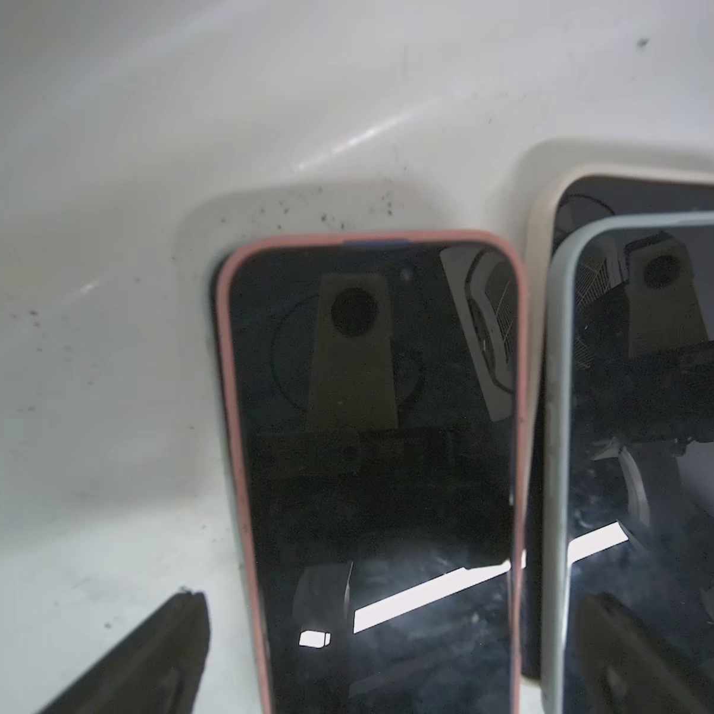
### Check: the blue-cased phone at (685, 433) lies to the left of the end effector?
No

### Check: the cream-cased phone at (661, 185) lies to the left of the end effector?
No

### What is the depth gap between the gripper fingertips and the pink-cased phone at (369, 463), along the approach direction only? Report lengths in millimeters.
23 millimeters

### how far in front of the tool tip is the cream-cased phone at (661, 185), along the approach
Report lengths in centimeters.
5.5 centimeters

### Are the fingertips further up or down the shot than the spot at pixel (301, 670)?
Up

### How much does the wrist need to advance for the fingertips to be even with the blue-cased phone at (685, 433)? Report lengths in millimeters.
31 millimeters

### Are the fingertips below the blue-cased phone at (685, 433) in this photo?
Yes

